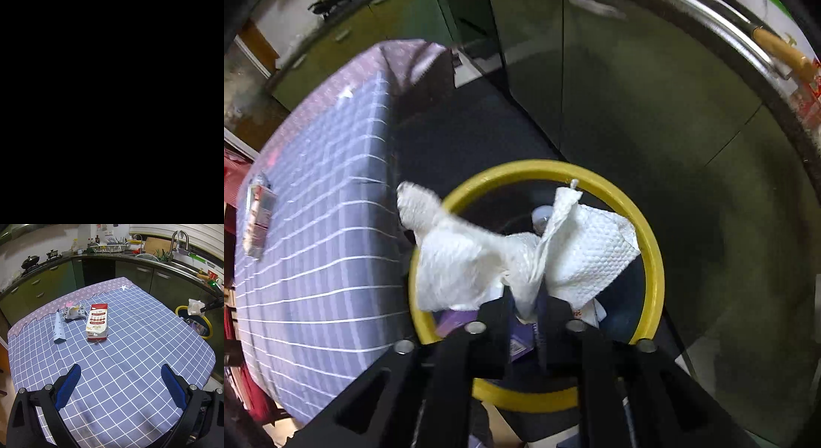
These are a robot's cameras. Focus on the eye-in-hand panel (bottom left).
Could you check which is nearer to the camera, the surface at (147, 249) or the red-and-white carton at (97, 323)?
the red-and-white carton at (97, 323)

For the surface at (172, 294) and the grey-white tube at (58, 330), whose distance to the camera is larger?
the surface at (172, 294)

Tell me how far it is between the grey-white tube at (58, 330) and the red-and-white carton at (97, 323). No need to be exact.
12 cm

